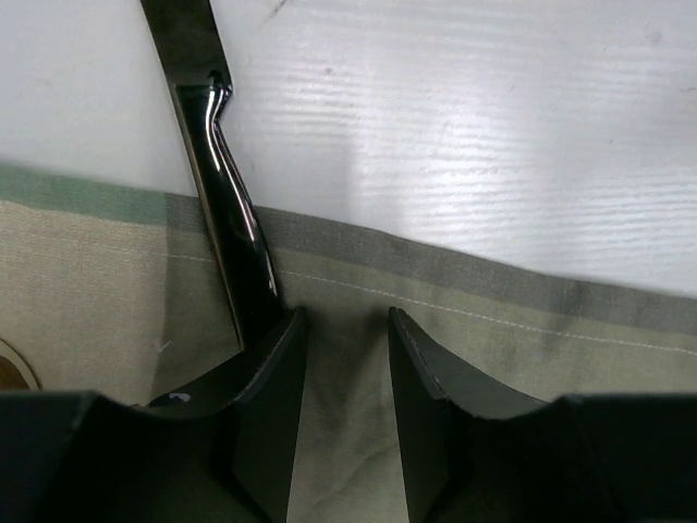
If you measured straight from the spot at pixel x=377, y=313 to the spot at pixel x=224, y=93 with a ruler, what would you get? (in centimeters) 8.6cm
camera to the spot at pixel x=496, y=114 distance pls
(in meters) 0.146m
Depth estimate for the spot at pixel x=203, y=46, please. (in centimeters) 12.6cm
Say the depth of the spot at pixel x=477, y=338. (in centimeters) 14.9cm
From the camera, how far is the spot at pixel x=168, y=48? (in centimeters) 12.4cm
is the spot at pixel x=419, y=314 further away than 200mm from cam no
